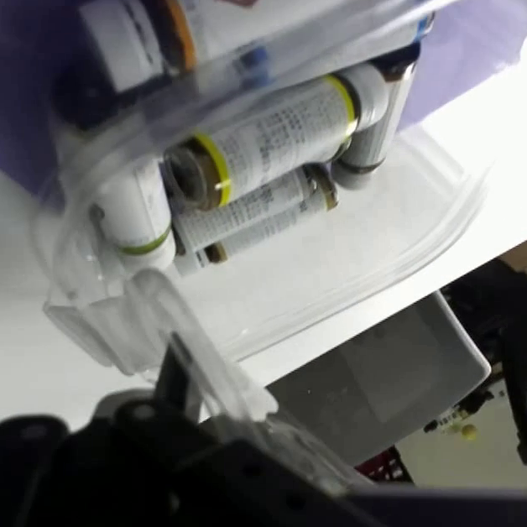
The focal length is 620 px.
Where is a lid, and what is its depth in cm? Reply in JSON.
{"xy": [362, 74], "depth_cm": 19.6}
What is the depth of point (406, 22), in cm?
18.9
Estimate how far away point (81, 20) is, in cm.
15.9
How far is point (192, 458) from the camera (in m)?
0.095
